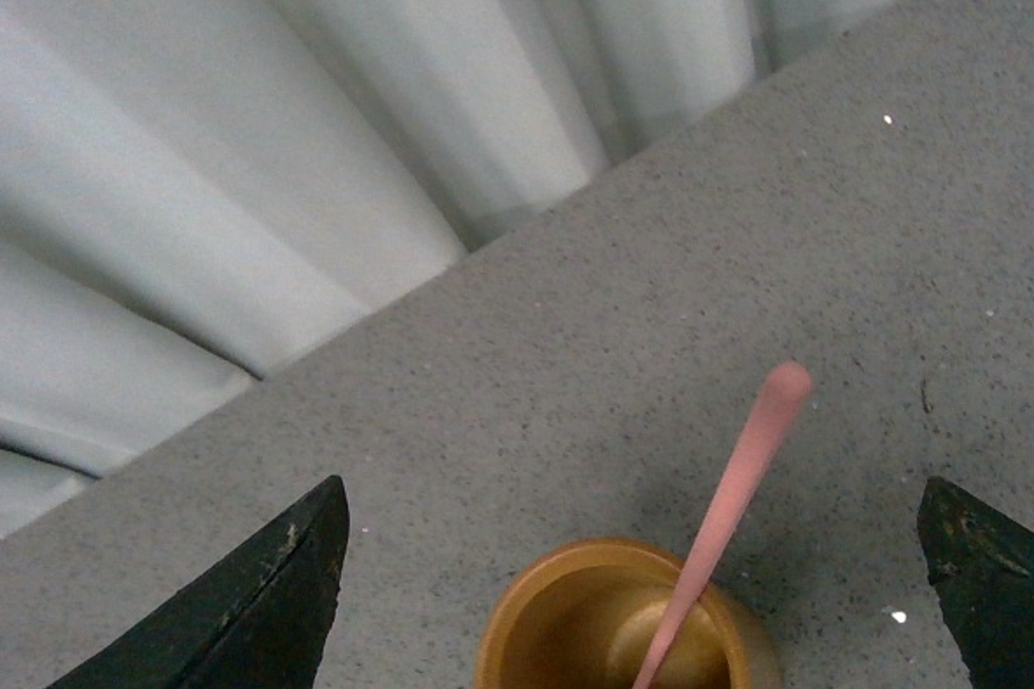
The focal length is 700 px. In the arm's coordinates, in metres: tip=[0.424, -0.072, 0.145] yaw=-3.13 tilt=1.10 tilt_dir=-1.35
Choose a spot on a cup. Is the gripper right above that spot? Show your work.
Cup: at (572, 658)
Spot straight below the gripper: (793, 661)
Error right in the image: about -0.074 m
Error up in the image: about -0.003 m
Image right, in the arm's axes = (cos(yaw), sin(yaw)) = (cos(-3.13), sin(-3.13)) = (-1.000, -0.012)
Image up, in the arm's axes = (-sin(yaw), cos(yaw)) = (0.012, -1.000)
Move = error right * image right + error up * image up = -0.074 * (-1.000, -0.012) + (-0.003) * (0.012, -1.000) = (0.074, 0.004) m
New position = tip + move = (0.424, -0.072) + (0.074, 0.004) = (0.498, -0.068) m
Distance to move = sqrt(0.074^2 + 0.004^2) = 0.074 m
Lined up (within 0.02 m)? 0.074 >= 0.02, so no
